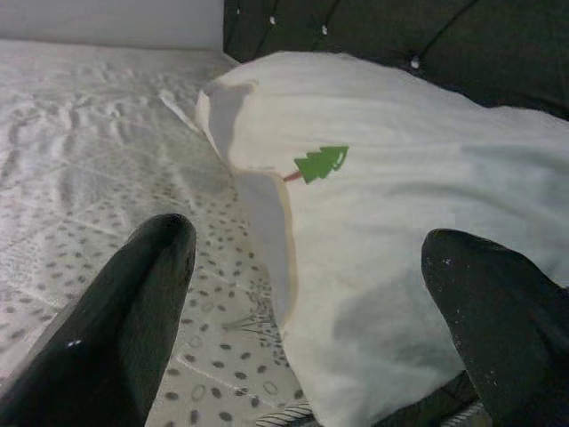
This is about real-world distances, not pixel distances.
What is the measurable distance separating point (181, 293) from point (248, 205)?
266 millimetres

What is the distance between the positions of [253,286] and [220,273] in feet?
0.115

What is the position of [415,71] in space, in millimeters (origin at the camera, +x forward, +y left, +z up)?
(572, -204, 224)

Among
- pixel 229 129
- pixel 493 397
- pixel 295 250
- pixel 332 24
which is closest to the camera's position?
pixel 493 397

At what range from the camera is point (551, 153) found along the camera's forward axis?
25.4cm

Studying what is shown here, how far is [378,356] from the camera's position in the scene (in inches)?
8.89

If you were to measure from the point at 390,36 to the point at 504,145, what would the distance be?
42.0cm

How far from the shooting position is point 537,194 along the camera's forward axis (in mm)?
245

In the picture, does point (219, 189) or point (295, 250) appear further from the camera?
point (219, 189)

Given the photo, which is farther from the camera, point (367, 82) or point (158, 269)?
point (367, 82)

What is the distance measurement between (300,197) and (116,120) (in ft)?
1.656

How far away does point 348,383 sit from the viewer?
0.225 meters

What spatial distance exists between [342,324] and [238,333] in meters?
0.101

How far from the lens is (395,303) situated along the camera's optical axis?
225 mm

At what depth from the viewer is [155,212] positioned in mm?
419

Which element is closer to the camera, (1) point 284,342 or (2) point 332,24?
(1) point 284,342

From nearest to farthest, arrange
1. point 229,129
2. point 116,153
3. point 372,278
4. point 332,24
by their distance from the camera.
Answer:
1. point 372,278
2. point 229,129
3. point 116,153
4. point 332,24

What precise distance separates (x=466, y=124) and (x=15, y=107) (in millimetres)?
724

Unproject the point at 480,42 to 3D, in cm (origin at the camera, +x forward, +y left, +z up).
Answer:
(47.5, -25.5, 22.5)

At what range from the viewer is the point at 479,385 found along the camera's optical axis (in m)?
0.077

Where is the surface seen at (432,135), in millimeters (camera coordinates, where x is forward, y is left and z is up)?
(285, -115, 61)

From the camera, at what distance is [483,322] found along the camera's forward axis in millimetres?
75

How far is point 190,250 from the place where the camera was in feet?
0.325
